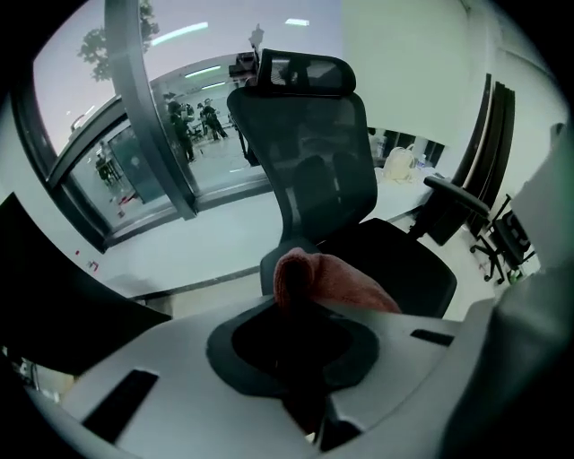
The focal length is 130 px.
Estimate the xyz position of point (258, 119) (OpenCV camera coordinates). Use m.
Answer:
(-0.078, -0.299, 0.309)

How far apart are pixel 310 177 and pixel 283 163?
9.8cm

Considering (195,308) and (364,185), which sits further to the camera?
(195,308)

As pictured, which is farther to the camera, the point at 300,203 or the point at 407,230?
the point at 407,230

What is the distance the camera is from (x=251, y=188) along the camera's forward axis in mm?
748

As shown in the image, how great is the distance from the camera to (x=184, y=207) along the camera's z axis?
0.626m

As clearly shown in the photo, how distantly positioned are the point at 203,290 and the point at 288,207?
84.5 centimetres

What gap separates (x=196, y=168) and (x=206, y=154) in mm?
103

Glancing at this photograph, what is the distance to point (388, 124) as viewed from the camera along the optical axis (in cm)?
57.1

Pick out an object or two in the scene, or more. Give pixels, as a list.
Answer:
- bunched pinkish-red cloth (335, 285)

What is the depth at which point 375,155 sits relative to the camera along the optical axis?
1052mm

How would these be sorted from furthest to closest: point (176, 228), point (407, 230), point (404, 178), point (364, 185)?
point (407, 230), point (404, 178), point (176, 228), point (364, 185)

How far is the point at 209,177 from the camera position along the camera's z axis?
71.6 centimetres

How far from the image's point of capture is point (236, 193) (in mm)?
730

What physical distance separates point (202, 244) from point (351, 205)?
763 mm

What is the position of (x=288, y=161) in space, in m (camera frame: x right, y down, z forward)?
(0.003, -0.196, 0.373)

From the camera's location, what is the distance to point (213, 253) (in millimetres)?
713

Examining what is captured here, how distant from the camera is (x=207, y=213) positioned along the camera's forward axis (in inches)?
27.89
